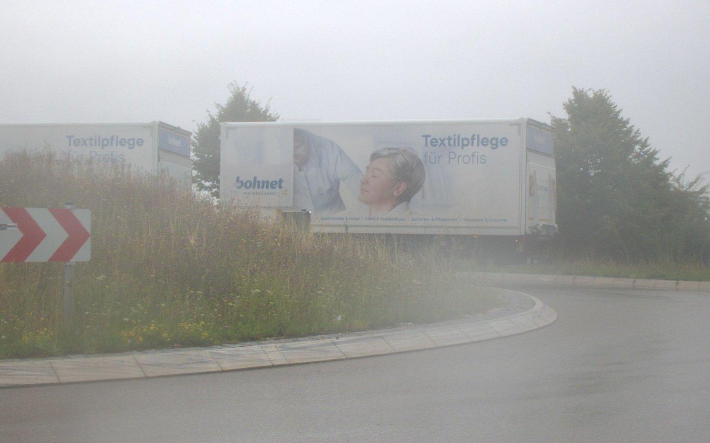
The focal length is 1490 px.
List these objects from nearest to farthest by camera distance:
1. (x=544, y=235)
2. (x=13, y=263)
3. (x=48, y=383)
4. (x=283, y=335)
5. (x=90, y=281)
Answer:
(x=48, y=383), (x=13, y=263), (x=283, y=335), (x=90, y=281), (x=544, y=235)

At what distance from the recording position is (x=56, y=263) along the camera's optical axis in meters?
13.8

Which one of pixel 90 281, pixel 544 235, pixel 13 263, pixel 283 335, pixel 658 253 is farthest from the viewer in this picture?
pixel 658 253

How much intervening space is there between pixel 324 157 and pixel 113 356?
2046cm

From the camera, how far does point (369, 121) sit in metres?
33.4

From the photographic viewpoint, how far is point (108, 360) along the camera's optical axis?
13.9 metres

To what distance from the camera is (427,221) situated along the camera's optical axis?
32878 millimetres

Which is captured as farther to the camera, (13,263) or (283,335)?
(283,335)

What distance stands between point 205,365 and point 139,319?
5.14 ft

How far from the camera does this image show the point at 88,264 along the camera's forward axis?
46.1ft

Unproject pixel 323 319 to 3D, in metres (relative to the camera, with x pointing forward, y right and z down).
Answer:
(15.09, -0.32, 0.99)

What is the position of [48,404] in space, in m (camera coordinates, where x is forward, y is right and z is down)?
(10.70, -2.20, 1.31)

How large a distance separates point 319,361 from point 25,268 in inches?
113

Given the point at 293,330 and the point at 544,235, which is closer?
the point at 293,330

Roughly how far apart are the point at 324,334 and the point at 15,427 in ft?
18.8

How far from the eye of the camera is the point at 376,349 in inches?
558

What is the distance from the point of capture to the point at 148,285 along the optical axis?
1613cm

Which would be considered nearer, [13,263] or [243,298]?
[13,263]

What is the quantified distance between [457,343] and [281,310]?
2.06 meters

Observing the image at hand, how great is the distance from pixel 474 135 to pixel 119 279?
19387mm

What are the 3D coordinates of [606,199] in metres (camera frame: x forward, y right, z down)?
(41.89, 7.05, -0.62)

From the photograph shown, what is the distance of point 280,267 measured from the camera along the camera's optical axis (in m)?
17.1

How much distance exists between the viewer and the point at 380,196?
109 feet
